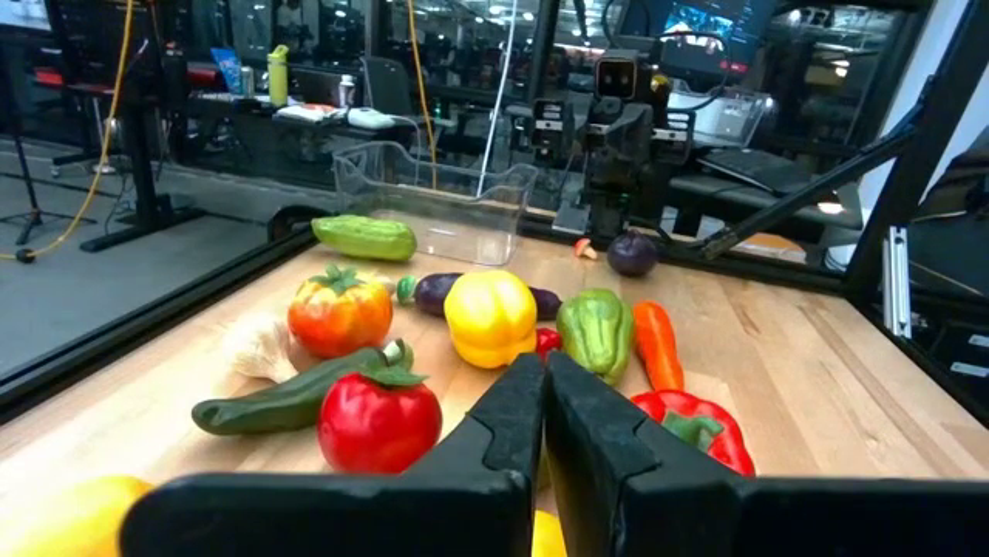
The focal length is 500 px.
[request] From the TCP, which is closer: the yellow pepper at (489, 307) or the red pepper at (691, 416)? Tell me briefly.
[reply] That's the red pepper.
[request] fingertips to the tomato at (342, 307), forward component along the gripper's pointing direction only (inches)? Tell me briefly.
[reply] 10.3 in more.
[request] Determine whether the tomato at (342, 307) is positioned to the right of the gripper in the frame. (yes/no)
[reply] No.
